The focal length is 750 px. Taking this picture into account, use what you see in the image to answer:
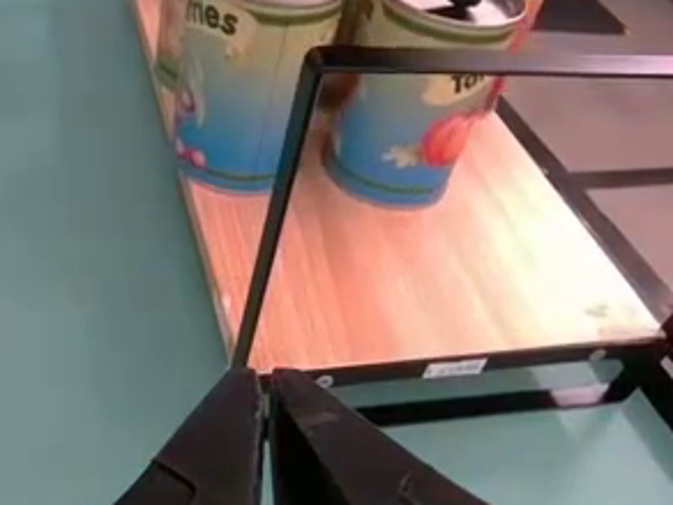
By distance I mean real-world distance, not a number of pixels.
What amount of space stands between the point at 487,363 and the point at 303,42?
15.1 centimetres

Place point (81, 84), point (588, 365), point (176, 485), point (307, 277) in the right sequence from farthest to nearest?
1. point (81, 84)
2. point (588, 365)
3. point (307, 277)
4. point (176, 485)

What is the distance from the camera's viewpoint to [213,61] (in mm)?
319

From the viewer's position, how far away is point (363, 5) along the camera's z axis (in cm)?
33.7

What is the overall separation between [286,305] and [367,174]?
0.10 m

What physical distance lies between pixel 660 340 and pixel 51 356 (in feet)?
0.87

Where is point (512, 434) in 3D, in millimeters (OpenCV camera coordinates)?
(75, 80, 341)

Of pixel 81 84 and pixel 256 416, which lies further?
pixel 81 84

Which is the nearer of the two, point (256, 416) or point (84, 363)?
point (256, 416)

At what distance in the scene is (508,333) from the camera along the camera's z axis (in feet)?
1.07

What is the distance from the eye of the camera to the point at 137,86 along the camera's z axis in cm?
46.6

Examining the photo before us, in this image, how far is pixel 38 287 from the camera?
0.33 meters

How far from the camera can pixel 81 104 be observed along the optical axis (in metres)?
0.44

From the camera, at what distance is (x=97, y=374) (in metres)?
0.31

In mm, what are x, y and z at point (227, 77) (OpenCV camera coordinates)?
(-47, -74, 319)

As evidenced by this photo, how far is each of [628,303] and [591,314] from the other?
23mm

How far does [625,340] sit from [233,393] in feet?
0.93

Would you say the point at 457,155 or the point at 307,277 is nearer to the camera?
the point at 307,277

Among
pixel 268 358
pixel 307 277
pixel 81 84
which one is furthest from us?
pixel 81 84

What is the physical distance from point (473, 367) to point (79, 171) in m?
0.23

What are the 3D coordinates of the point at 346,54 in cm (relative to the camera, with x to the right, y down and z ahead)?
(0.2, -5.1, 19.9)

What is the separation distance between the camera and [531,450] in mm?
337

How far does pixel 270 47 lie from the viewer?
30.8 cm
